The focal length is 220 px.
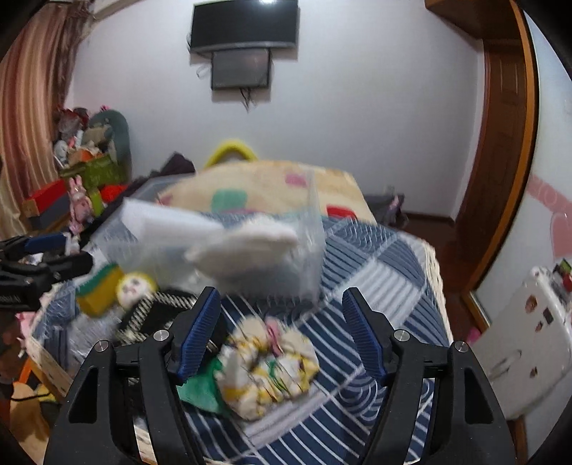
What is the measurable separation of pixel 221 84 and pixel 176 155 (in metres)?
0.692

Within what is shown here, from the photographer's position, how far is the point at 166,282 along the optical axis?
214mm

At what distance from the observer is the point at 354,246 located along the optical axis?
0.884ft

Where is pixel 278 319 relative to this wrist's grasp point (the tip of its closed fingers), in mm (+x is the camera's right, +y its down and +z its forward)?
(-2, 40, 69)

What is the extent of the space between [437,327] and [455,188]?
7.211ft

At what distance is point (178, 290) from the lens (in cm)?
19.8

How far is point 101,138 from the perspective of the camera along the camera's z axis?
1.137 metres

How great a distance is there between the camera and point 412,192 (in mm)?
1672

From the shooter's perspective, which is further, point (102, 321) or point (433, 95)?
point (433, 95)

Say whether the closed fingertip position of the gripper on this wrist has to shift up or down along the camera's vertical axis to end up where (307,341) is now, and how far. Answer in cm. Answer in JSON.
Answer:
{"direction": "down", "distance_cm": 4.7}

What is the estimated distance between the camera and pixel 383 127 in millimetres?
1374

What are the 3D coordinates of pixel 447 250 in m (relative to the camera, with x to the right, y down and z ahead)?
(1.407, 0.108, 1.455)

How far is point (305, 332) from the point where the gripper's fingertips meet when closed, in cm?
8.0

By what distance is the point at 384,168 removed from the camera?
156.1cm

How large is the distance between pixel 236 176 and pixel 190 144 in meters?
1.035

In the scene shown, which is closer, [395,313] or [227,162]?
[395,313]

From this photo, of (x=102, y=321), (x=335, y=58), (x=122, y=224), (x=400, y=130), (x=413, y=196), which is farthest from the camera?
(x=413, y=196)

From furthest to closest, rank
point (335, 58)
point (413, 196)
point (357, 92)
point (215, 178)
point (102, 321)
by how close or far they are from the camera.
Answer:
point (413, 196), point (357, 92), point (335, 58), point (215, 178), point (102, 321)

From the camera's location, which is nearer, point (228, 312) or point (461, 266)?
point (228, 312)

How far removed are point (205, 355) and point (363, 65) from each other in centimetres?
174.4

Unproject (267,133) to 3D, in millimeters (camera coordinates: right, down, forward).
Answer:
(-86, -736, 1434)

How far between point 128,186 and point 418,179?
2073 millimetres

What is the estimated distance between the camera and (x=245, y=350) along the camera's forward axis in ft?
0.478

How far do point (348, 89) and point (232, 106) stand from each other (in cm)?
81.8

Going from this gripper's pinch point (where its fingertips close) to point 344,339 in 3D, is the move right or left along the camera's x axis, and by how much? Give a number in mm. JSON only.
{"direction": "right", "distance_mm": 57}

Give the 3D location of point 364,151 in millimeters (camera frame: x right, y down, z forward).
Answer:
(637, -654, 1490)

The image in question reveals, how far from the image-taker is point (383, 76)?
114.5cm
